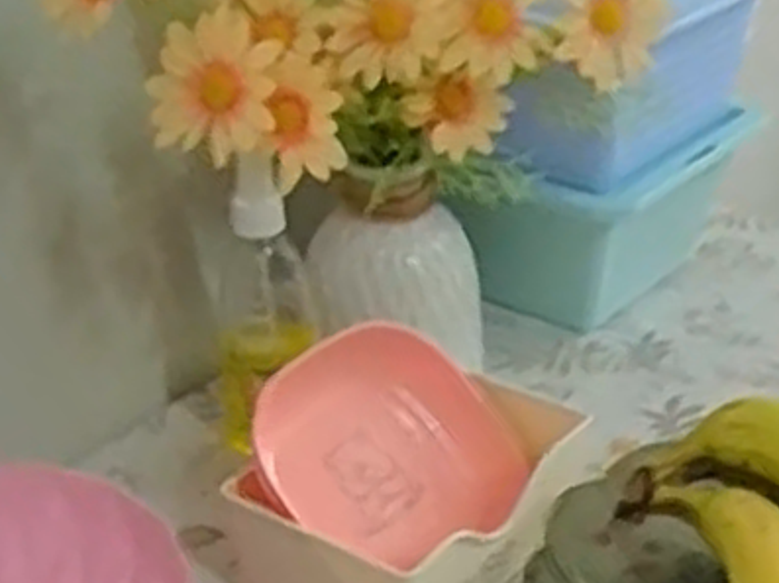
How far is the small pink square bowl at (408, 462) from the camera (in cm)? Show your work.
Edges: (342, 330), (485, 536)
Real size ≈ 12.5 cm
Apparent size = sqrt((485 - 342)^2 + (536 - 330)^2) = 251 px
Focal length ≈ 1350 px
Distance = focal length * real size / apparent size = 1350 * 12.5 / 251 = 67.2 cm
